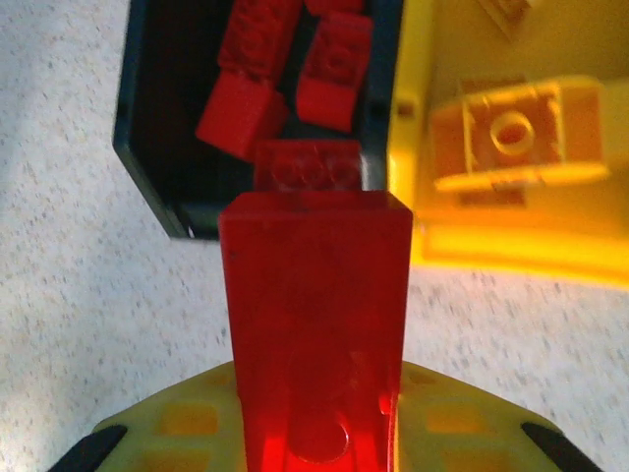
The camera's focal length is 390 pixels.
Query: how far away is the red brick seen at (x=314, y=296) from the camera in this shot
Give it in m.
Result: 0.065 meters, roughly.
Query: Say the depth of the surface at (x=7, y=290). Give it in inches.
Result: The depth is 11.1 inches.
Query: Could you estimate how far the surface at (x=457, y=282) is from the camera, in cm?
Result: Looks like 20.6 centimeters.
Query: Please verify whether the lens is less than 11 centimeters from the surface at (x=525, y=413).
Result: Yes.
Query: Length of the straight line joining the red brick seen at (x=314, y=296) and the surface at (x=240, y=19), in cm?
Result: ~20.4 centimeters
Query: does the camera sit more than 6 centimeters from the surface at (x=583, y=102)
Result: Yes.
